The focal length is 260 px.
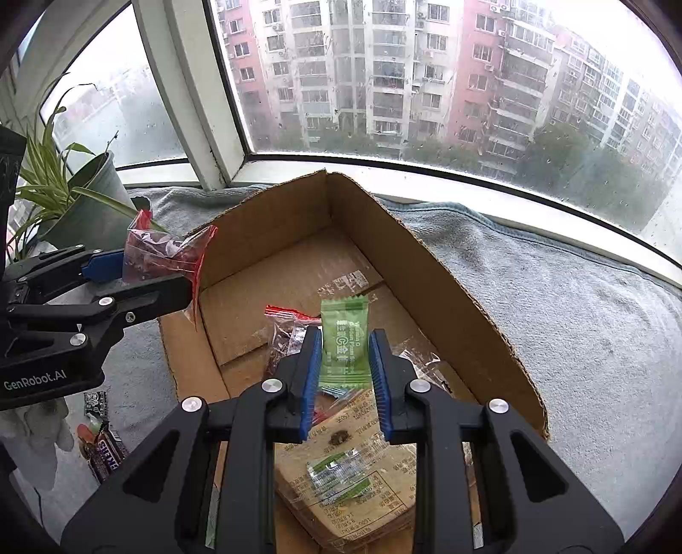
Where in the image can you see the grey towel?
(575,307)

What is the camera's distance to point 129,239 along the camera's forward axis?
4.42 inches

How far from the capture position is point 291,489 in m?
0.106

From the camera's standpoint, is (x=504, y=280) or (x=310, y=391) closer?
(x=310, y=391)

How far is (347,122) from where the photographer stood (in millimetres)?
243

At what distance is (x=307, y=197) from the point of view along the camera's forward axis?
0.715 ft

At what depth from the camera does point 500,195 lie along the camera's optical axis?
9.66 inches

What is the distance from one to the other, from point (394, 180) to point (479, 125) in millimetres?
110

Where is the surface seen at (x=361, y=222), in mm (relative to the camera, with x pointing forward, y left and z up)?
(210, -15, 38)

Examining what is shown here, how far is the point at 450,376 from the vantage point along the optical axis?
0.165m

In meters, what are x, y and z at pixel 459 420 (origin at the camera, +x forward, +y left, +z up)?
(0.064, -0.035, -0.046)

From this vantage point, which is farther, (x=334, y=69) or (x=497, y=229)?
(x=497, y=229)

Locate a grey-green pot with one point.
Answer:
[88,203]

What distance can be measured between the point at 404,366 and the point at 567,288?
0.237m

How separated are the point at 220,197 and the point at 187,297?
0.207m

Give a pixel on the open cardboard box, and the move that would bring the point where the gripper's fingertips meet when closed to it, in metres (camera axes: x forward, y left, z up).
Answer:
(426, 272), offset (0.035, -0.053, 0.034)

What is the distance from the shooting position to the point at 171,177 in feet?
1.047

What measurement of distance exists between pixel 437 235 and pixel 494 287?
0.072 m

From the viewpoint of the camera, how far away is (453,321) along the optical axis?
0.508 feet

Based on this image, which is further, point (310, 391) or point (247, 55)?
point (247, 55)

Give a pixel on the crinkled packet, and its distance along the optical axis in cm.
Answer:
(164, 252), 11.0 cm

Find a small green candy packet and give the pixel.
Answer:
(345,341)
